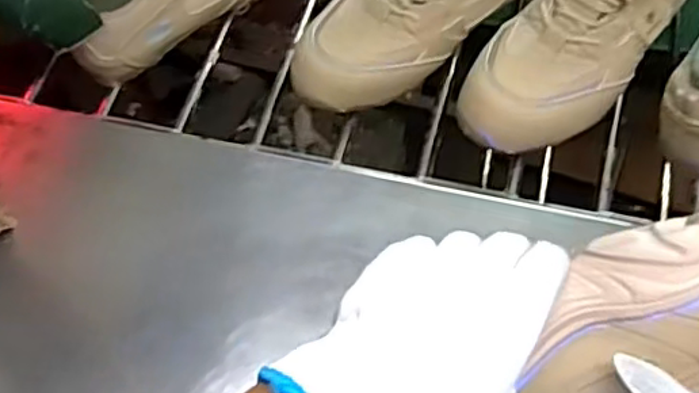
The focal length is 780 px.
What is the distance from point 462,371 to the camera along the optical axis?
37.4 cm

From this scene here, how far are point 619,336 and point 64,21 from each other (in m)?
0.460

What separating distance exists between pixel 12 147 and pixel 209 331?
0.759 feet

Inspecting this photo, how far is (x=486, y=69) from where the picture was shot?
1.931 feet

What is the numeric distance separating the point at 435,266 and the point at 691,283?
0.137 m

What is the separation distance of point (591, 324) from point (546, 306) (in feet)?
0.131

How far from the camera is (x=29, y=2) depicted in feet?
1.905

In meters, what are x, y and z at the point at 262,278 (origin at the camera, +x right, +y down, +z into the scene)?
(-0.061, 0.057, 0.548)

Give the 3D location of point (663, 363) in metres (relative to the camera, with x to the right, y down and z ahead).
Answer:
(0.169, 0.090, 0.424)

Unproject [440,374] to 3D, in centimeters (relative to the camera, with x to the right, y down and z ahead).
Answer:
(4.3, 8.4, 37.3)

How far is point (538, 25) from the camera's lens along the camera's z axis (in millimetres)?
591

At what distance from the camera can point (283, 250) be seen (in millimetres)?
557

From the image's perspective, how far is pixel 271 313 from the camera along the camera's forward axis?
0.540 meters

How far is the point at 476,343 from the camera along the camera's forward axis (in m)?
0.383

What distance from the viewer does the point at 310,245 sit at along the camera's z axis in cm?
55.8

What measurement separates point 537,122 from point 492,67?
54 millimetres

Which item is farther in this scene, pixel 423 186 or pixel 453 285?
pixel 423 186

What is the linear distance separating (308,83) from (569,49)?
0.665 feet

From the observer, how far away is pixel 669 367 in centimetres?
42.4
